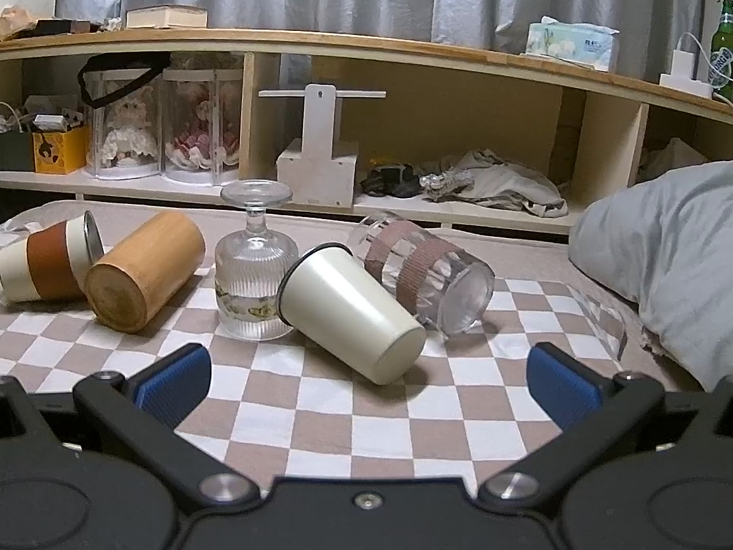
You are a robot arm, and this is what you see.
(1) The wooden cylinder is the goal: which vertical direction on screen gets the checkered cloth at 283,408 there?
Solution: Up.
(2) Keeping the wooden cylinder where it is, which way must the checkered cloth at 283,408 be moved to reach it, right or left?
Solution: Left.
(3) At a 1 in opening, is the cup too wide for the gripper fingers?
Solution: Yes.
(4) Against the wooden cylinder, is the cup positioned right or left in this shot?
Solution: Right.
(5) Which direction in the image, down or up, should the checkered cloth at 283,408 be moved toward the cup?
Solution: Up.
